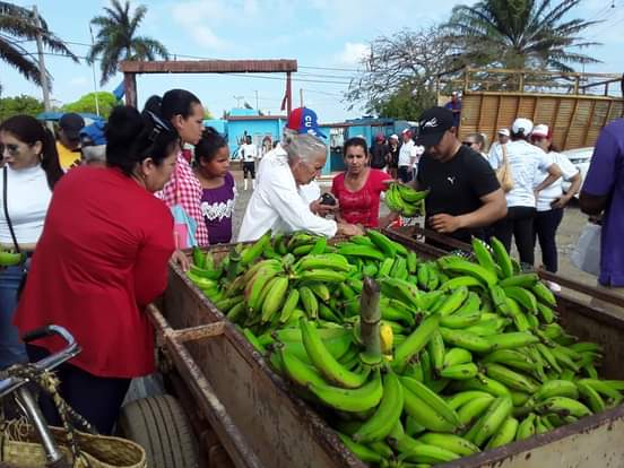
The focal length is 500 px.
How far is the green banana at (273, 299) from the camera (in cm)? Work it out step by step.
Edge pixels: (282, 276), (264, 323)
Real size ≈ 21.6 cm
Size in pixels = √((282 − 264)² + (323 − 276)²) = 50 px
Distance = focal length × real size / size in pixels = 500 × 21.6 / 50 = 216.0 cm
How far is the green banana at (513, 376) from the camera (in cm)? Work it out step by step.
Edge pixels: (484, 367), (536, 390)
Real size ≈ 19.7 cm
Size in pixels = √((536 − 484)² + (390 − 367)²) = 57 px
Distance = focal length × real size / size in pixels = 500 × 19.7 / 57 = 172.8 cm
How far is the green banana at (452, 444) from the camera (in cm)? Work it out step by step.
Edge pixels: (425, 433), (477, 452)
Real size ≈ 16.1 cm
Size in pixels = √((477 − 425)² + (452 − 433)²) = 55 px
Distance = focal length × real size / size in pixels = 500 × 16.1 / 55 = 146.4 cm
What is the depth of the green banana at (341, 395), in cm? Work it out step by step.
Edge pixels: (309, 389), (381, 378)
Real size ≈ 19.6 cm
Size in pixels = √((381 − 309)² + (389 − 378)²) = 73 px
Distance = focal length × real size / size in pixels = 500 × 19.6 / 73 = 134.2 cm
